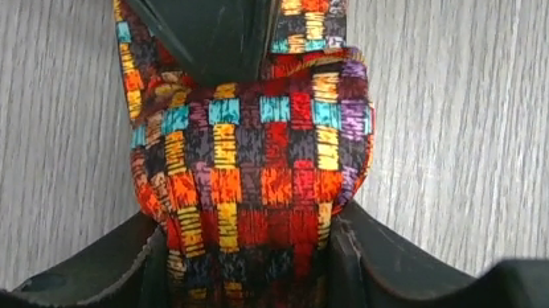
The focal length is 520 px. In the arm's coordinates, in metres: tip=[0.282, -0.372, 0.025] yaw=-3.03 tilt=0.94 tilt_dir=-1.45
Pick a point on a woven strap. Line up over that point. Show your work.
Woven strap: pixel (245, 168)
Spot straight below the gripper: (256, 185)
Offset right in the picture ~ -0.001 m
Offset up in the picture ~ 0.006 m
Picture right, in the arm's axes = (cos(yaw), sin(yaw)) = (cos(-3.03), sin(-3.03)) = (-0.994, -0.111)
Picture up, in the arm's axes = (-sin(yaw), cos(yaw)) = (0.111, -0.994)
Move = offset right * picture right + offset up * picture up = -0.001 * (-0.994, -0.111) + 0.006 * (0.111, -0.994) = (0.002, -0.006) m
Goal = tip + move = (0.282, -0.372) + (0.002, -0.006) = (0.284, -0.378) m
Distance to move = sqrt(0.002**2 + (-0.006)**2) = 0.006 m
Already lined up (within 0.02 m)? 0.006 < 0.02, so yes
